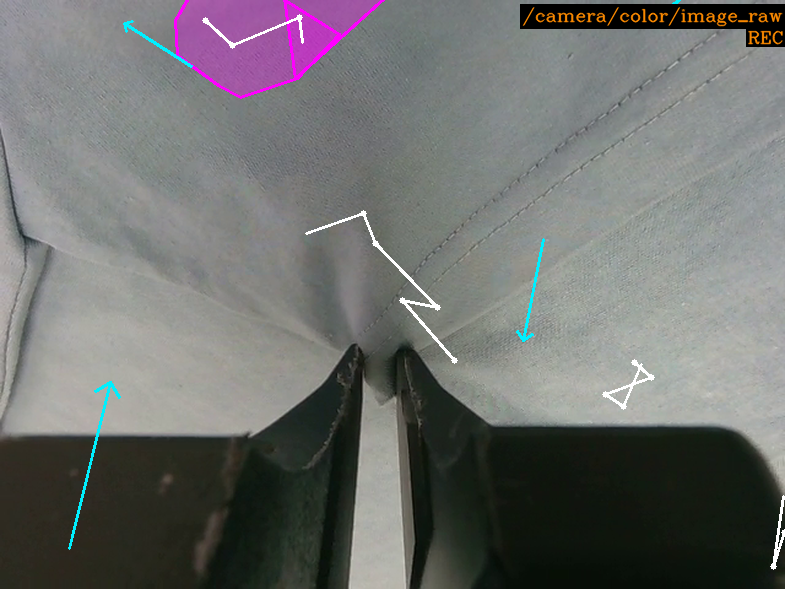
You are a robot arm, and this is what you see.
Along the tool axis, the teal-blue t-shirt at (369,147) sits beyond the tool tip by 17 mm.
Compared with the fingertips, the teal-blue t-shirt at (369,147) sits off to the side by 2 mm left.
